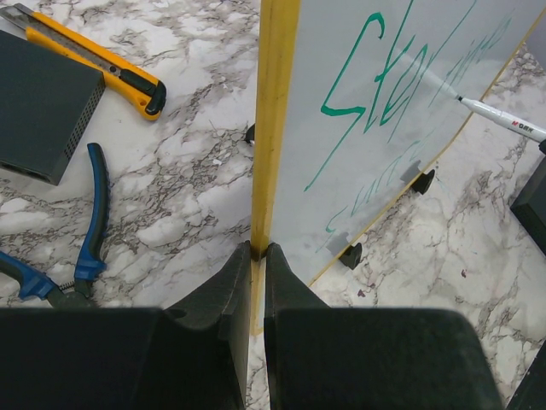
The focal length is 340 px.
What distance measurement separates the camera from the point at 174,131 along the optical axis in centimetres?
31.3

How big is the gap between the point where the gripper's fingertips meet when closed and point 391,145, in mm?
106

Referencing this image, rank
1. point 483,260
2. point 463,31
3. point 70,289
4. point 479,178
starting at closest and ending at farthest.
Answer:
point 463,31, point 70,289, point 483,260, point 479,178

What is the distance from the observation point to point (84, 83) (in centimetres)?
27.2

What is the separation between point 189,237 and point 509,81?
58.5 centimetres

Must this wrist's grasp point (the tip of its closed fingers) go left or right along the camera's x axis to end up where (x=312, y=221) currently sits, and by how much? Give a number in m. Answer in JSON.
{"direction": "right", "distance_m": 0.026}

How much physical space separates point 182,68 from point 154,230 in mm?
166

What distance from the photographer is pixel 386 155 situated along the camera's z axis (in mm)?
202

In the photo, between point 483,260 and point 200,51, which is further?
point 483,260

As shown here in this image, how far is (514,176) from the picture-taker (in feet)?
1.608

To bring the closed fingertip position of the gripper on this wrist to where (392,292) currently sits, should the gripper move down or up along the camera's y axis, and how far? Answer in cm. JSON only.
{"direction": "down", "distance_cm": 7.0}

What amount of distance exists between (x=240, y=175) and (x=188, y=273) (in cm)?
10.5

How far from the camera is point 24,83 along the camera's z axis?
0.254 metres

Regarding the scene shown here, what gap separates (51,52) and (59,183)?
106 millimetres

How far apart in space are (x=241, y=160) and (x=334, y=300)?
0.545ft

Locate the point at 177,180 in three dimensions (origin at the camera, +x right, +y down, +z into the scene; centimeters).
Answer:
(-8.9, -2.6, 30.2)

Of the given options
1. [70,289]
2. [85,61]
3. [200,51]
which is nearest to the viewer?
[70,289]

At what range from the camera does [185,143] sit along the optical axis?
0.314m

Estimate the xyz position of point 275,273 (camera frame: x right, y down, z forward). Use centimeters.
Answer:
(0.0, 2.0, 10.5)

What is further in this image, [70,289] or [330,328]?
[70,289]

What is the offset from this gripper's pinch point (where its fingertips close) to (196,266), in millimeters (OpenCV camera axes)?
(-62, 31, 140)

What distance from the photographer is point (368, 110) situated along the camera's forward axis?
0.130 metres

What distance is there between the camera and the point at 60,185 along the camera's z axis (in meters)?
0.266

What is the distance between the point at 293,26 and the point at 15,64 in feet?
0.938

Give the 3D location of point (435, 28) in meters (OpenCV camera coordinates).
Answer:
(0.061, -0.069, 0.127)

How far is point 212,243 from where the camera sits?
299 millimetres

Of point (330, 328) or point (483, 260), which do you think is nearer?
point (330, 328)
